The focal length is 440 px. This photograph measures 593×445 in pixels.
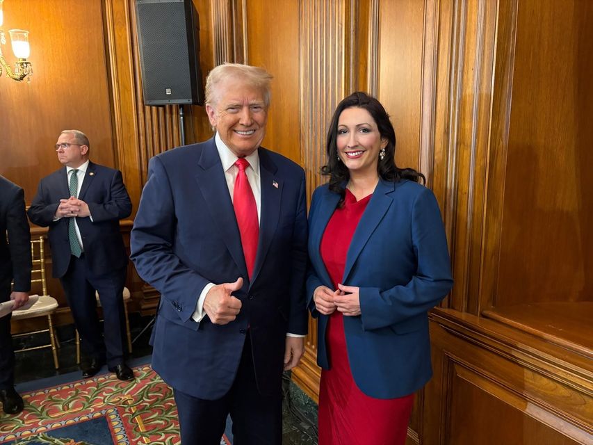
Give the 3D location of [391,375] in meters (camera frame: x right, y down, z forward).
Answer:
(0.32, 0.51, 1.46)

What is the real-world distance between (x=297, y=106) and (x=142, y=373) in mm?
2254

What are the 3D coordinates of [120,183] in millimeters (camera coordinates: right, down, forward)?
(-1331, -292, 3332)

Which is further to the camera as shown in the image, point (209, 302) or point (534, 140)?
point (534, 140)

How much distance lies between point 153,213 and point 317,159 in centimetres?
129

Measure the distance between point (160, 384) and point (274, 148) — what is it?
1.86m

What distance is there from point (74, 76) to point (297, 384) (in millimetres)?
3280

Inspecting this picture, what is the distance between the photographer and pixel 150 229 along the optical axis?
4.63ft

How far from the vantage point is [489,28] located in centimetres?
154

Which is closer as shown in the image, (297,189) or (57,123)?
(297,189)

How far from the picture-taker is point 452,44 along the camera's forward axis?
1672 mm

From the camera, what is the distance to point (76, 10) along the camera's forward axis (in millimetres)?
3885

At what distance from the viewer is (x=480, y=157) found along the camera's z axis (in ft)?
5.35

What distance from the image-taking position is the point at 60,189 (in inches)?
128

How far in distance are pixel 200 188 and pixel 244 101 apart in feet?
1.04

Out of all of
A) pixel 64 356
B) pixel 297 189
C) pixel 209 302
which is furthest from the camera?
pixel 64 356

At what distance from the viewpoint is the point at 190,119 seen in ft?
14.2

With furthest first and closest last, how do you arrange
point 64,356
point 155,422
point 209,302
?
point 64,356 > point 155,422 > point 209,302

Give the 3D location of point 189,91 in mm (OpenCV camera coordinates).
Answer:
(-882, -1080, 3627)

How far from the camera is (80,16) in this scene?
3906mm

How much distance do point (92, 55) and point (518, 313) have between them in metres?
4.00

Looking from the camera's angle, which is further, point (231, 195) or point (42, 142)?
point (42, 142)

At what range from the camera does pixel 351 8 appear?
6.97ft
